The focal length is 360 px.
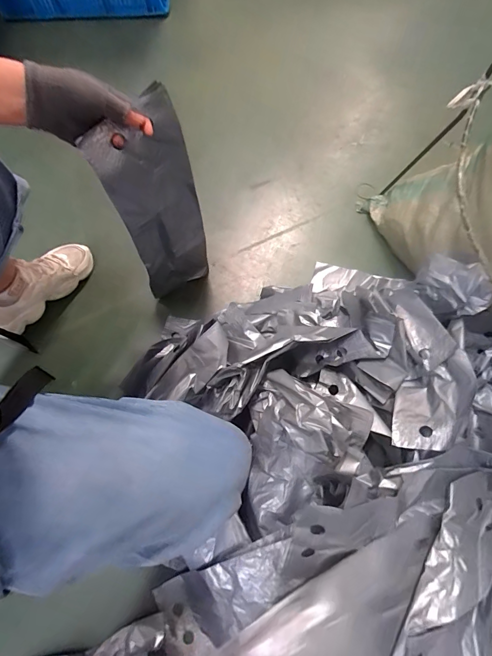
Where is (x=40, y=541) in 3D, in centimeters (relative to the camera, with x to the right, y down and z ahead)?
(-23.1, 24.0, 40.3)

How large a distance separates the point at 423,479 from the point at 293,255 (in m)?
0.551

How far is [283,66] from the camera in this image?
1216 millimetres

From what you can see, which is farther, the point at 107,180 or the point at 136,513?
the point at 107,180

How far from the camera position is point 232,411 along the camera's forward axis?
58.8 centimetres

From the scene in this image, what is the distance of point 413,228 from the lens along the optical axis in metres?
0.779

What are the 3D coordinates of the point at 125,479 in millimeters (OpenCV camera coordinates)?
(-147, 184, 436)

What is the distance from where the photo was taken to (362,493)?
47.6 centimetres

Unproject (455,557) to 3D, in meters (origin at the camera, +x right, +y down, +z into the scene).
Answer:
(0.294, 0.323, 0.504)

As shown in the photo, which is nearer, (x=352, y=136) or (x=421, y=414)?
(x=421, y=414)

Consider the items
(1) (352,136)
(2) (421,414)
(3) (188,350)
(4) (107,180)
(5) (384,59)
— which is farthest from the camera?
(5) (384,59)

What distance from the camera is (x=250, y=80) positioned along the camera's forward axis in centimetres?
124.0

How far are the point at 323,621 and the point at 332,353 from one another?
1.249ft

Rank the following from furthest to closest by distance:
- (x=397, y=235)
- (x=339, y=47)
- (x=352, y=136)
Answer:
(x=339, y=47)
(x=352, y=136)
(x=397, y=235)

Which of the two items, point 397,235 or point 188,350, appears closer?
point 188,350

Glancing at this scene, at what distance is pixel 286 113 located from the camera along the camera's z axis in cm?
119.9

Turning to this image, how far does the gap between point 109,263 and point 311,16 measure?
139.4 cm

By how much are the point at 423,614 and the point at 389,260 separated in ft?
2.223

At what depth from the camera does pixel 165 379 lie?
667mm

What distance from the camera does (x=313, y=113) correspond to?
1135mm

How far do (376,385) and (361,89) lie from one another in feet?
3.208

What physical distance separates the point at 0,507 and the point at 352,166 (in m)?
1.055

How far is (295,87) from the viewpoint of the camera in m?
1.191
